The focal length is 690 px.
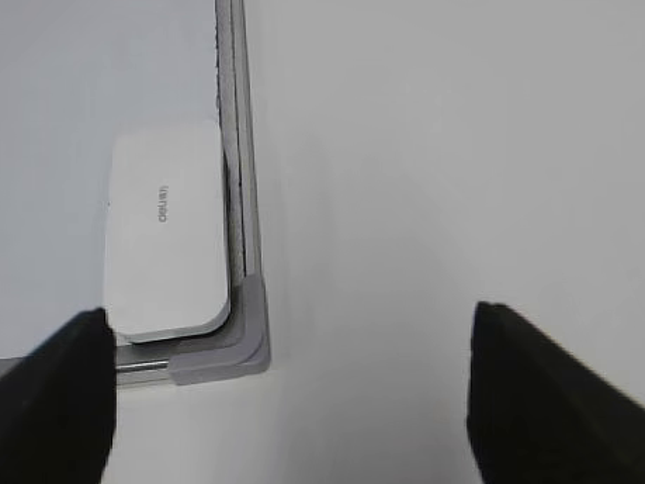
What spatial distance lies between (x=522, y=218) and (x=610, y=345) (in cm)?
8.1

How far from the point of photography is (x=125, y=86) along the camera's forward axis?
17.85 inches

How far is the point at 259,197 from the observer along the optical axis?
16.03 inches

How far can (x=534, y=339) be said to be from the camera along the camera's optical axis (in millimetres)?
104

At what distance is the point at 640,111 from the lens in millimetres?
427

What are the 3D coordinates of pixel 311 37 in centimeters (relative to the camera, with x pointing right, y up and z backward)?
(-0.8, 14.3, -47.7)

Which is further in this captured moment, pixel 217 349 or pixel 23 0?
pixel 23 0

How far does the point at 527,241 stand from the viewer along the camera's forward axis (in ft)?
1.26

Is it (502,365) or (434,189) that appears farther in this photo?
(434,189)

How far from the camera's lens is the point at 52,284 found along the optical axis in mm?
375

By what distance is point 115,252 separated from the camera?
13.70 inches

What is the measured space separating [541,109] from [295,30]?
176 mm

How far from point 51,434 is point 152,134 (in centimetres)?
31.5

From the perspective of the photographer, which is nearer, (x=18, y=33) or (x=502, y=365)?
(x=502, y=365)

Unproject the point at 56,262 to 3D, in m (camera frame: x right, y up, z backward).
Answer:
(-0.149, -0.011, -0.383)

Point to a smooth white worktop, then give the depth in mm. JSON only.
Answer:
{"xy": [447, 135], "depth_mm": 424}

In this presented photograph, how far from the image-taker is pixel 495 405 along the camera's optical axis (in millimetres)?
108

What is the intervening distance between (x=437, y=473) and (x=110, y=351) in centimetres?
23.9
